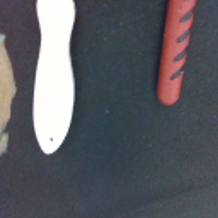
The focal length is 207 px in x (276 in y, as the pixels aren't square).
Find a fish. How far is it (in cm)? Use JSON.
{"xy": [55, 72], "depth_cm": 18.4}
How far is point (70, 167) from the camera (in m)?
0.243
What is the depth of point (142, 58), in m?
0.194
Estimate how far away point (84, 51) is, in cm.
19.3
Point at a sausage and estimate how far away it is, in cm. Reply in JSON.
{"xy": [176, 51], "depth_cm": 18.1}
